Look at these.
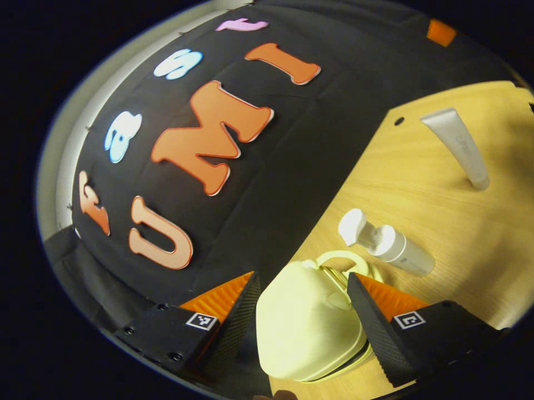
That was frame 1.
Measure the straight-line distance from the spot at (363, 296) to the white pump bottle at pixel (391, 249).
14.1 cm
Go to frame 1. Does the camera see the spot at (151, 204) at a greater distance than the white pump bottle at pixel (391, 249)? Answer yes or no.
yes
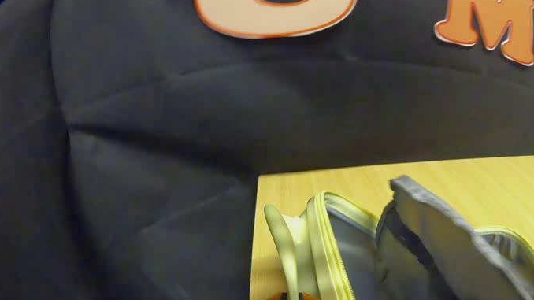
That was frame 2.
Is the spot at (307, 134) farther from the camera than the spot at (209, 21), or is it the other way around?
the spot at (307, 134)
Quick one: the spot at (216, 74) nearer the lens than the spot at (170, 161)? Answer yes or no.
yes
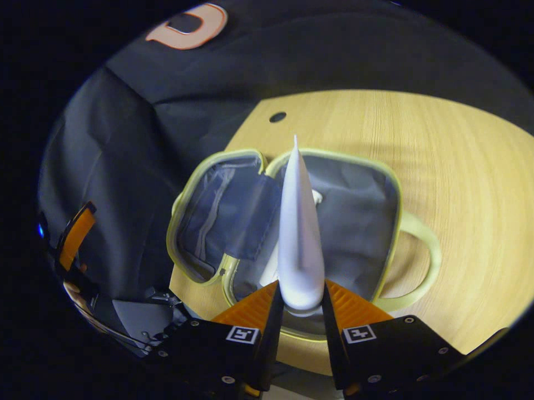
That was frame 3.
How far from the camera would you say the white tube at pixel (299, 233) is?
11.0 cm
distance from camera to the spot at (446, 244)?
16.3 cm
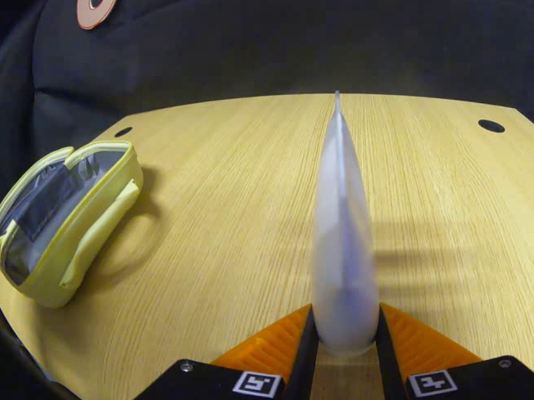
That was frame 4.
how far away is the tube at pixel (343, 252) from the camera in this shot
10.3 cm
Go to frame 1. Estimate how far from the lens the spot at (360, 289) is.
9.5 cm
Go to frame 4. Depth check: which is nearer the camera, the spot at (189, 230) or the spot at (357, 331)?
the spot at (357, 331)
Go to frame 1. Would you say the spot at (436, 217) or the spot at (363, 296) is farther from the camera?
the spot at (436, 217)
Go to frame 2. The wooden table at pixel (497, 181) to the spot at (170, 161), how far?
94.1 cm
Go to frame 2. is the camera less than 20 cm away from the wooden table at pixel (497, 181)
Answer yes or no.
no
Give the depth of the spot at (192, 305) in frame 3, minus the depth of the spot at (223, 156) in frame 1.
-18.1 cm
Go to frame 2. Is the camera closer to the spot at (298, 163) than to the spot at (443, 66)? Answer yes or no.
no
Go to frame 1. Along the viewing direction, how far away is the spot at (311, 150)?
60.9 cm
